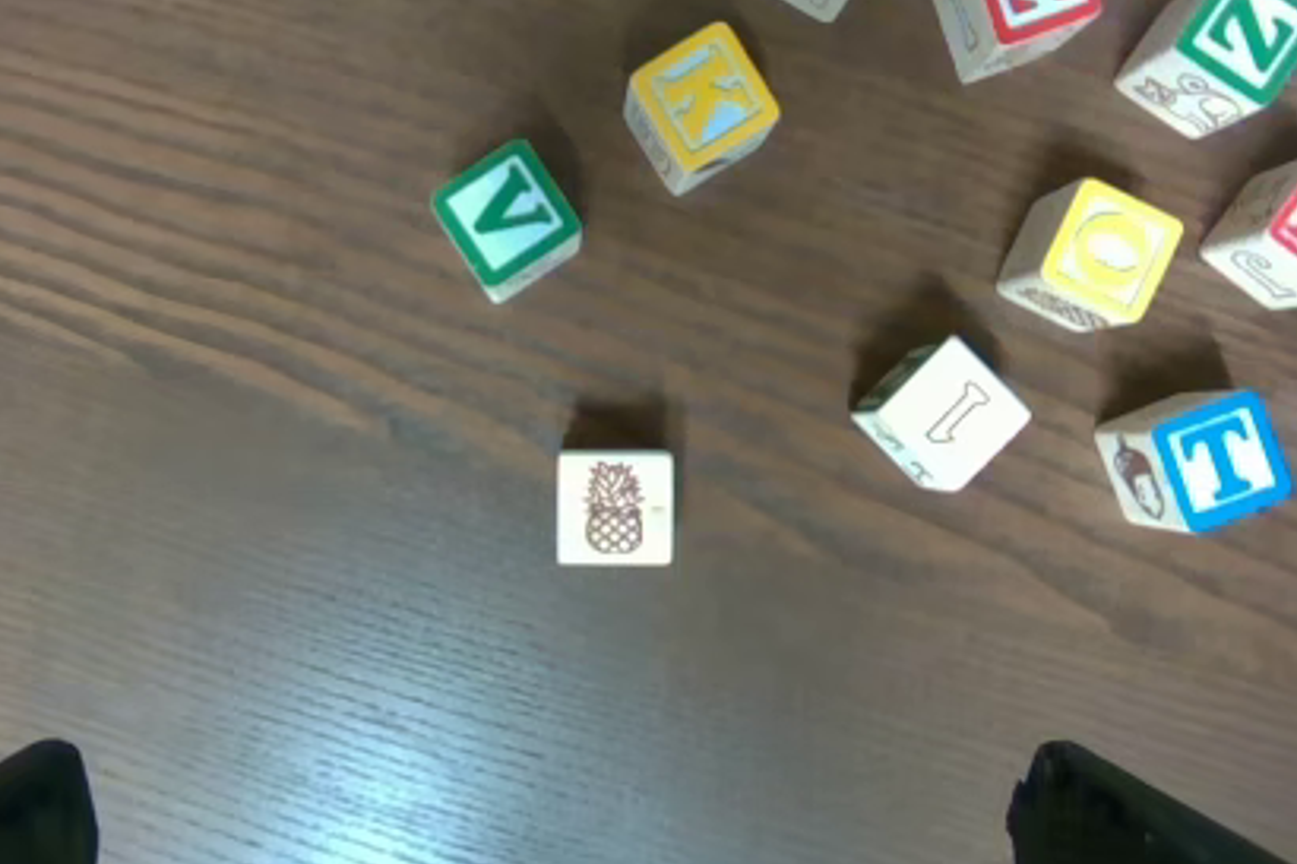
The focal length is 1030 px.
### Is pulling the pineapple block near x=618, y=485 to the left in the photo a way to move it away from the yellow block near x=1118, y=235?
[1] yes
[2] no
1

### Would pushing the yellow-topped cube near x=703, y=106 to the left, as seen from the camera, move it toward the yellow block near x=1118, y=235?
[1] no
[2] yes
1

